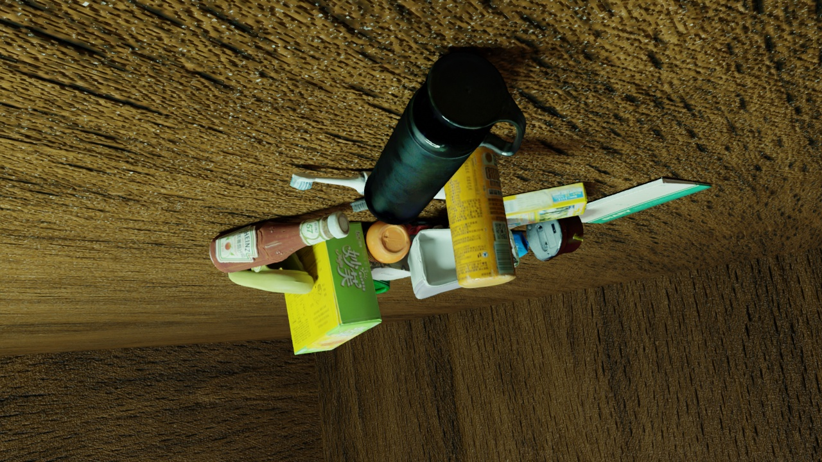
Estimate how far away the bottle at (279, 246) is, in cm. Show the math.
Edge pixels: (210, 256), (349, 224)
Real size across the line of sight ≈ 19.3 cm
Apparent size = √((349 − 210)² + (256 − 224)²) = 143 px
Focal length ≈ 590 px
Distance = focal length × real size / apparent size = 590 × 19.3 / 143 = 79.6 cm
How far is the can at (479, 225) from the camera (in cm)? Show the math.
Edge pixels: (476, 148), (500, 284)
Real size across the line of sight ≈ 14.0 cm
Apparent size = √((500 − 476)² + (284 − 148)²) = 138 px
Distance = focal length × real size / apparent size = 590 × 14.0 / 138 = 59.9 cm
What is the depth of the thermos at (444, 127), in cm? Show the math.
Edge pixels: (364, 199), (514, 100)
Real size across the line of sight ≈ 15.8 cm
Apparent size = √((514 − 364)² + (199 − 100)²) = 180 px
Distance = focal length × real size / apparent size = 590 × 15.8 / 180 = 51.8 cm
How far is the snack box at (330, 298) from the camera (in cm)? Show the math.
Edge pixels: (319, 243), (340, 345)
Real size across the line of sight ≈ 16.2 cm
Apparent size = √((340 − 319)² + (345 − 243)²) = 104 px
Distance = focal length × real size / apparent size = 590 × 16.2 / 104 = 91.9 cm
